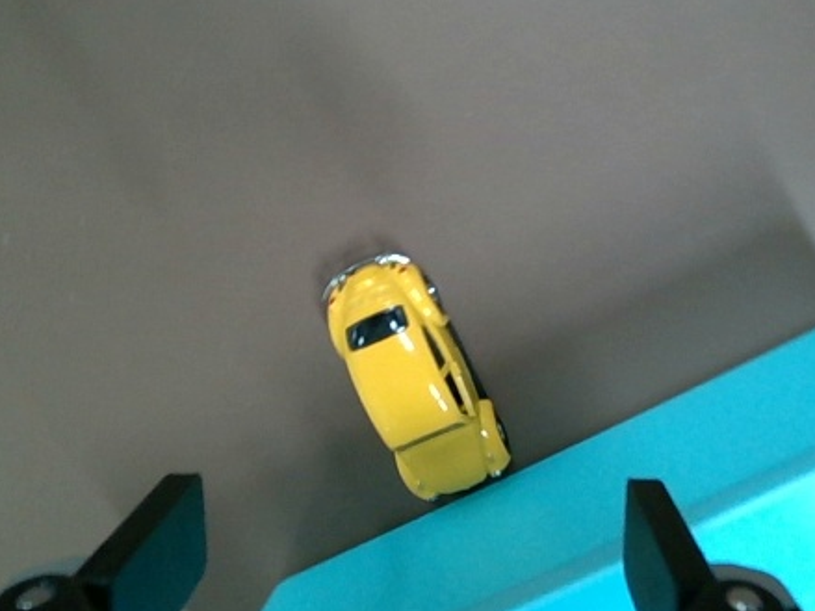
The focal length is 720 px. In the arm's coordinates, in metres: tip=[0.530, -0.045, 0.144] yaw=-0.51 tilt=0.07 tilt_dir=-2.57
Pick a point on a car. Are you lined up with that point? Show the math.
Car: at (411, 387)
Spot straight below the gripper: (451, 310)
Gap right in the picture ≈ -0.015 m
Gap up in the picture ≈ -0.023 m
Picture right, in the arm's axes = (cos(yaw), sin(yaw)) = (cos(-0.51), sin(-0.51)) = (0.873, -0.488)
Picture up, in the arm's axes = (-sin(yaw), cos(yaw)) = (0.488, 0.873)
Move = gap right × picture right + gap up × picture up = -0.015 × (0.873, -0.488) + (-0.023) × (0.488, 0.873) = (-0.024, -0.013) m
New position = tip + move = (0.530, -0.045) + (-0.024, -0.013) = (0.506, -0.058) m
Length of the move = √((-0.024)² + (-0.013)²) = 0.027 m
Lined up (within 0.02 m)? 0.027 ≥ 0.02, so no
